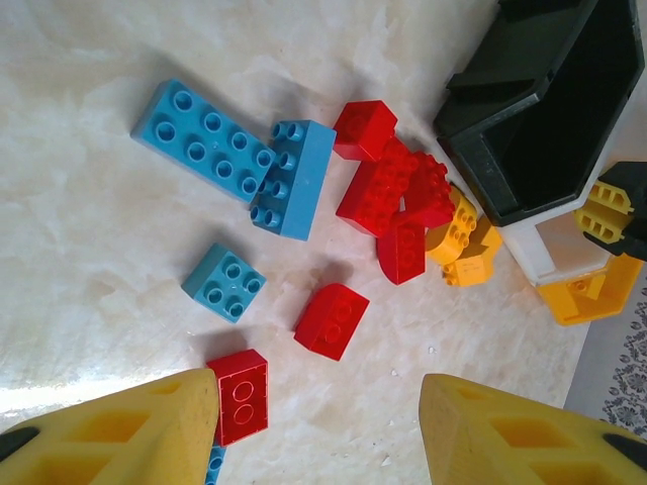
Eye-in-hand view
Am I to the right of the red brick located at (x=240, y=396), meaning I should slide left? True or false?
true
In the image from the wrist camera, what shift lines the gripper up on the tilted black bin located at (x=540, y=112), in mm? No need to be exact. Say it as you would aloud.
two hundred eleven millimetres to the right, twenty-one millimetres up
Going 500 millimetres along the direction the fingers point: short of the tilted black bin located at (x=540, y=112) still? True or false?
false
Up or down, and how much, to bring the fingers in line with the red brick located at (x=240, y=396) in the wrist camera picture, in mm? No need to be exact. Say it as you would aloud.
one hundred twelve millimetres down
